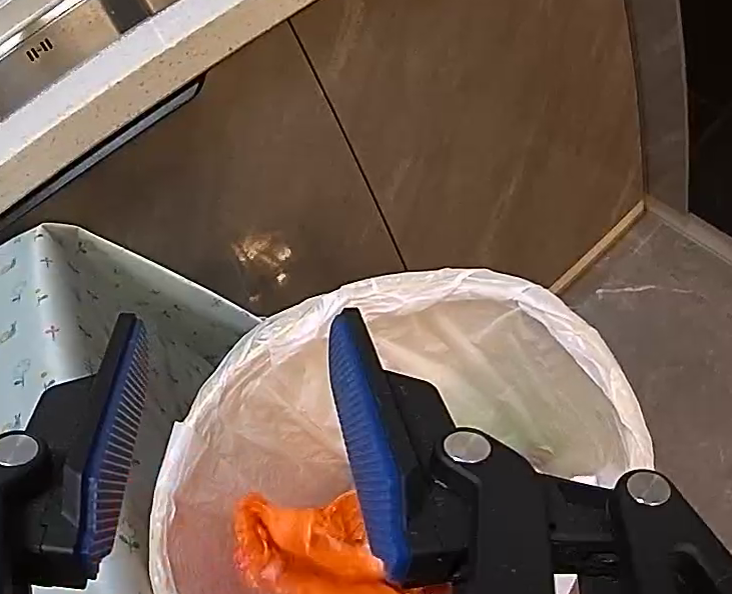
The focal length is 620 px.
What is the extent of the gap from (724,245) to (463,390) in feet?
2.85

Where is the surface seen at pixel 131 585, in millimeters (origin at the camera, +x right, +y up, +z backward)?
(-106, -148, -269)

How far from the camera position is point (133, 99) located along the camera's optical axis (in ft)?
1.69

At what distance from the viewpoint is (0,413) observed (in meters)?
0.36

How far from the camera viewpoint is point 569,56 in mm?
803

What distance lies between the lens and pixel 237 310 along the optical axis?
66.7 centimetres

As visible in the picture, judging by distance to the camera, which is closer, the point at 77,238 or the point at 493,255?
the point at 77,238

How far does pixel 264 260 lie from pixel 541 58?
455mm

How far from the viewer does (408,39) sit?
64.8 cm

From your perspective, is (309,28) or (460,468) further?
(309,28)

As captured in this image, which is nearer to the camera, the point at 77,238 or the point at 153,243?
the point at 77,238

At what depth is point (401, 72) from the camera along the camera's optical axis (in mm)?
668

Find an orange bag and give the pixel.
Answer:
(304, 558)

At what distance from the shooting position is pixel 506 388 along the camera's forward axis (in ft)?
1.29

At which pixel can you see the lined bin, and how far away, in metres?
(534,366), 0.352 metres

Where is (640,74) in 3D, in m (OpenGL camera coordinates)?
(0.468, 0.336, -0.909)

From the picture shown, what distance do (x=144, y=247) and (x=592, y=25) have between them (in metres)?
0.68

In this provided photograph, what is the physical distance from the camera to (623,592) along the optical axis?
71mm

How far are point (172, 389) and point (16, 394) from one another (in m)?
0.15
